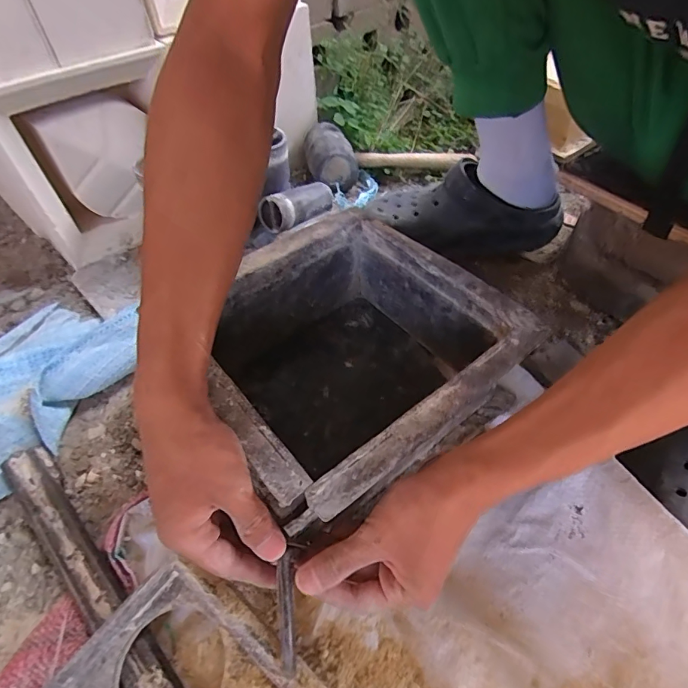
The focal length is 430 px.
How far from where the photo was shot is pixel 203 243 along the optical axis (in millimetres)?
291

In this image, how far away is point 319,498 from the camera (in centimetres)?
26.6

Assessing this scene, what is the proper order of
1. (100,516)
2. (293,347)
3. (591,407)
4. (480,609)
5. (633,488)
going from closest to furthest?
(591,407) < (633,488) < (480,609) < (100,516) < (293,347)

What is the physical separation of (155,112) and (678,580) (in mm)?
444

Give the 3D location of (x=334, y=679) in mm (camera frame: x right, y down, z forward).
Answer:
(-6, 236, 287)

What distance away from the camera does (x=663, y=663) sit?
0.25 m

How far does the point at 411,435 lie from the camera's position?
0.29 metres

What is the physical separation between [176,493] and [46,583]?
0.20 m

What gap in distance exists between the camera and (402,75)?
0.80 m

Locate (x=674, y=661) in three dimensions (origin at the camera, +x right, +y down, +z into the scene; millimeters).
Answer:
(212, 204, 249)

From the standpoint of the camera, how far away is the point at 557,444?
240mm

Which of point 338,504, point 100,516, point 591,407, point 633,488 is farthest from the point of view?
point 100,516

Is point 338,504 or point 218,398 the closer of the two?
point 338,504

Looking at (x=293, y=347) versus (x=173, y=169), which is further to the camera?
(x=293, y=347)

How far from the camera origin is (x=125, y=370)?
465 mm

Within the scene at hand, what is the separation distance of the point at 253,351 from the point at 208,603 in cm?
23.7

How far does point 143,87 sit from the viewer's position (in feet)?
1.84

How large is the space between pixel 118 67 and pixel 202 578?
0.54m

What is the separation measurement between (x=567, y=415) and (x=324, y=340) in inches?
11.75

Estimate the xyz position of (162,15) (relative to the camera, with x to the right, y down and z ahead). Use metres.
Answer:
(-0.200, -0.363, 0.528)

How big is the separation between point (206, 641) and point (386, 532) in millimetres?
176

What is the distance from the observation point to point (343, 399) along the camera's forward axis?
17.33 inches

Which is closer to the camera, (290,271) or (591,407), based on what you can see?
(591,407)
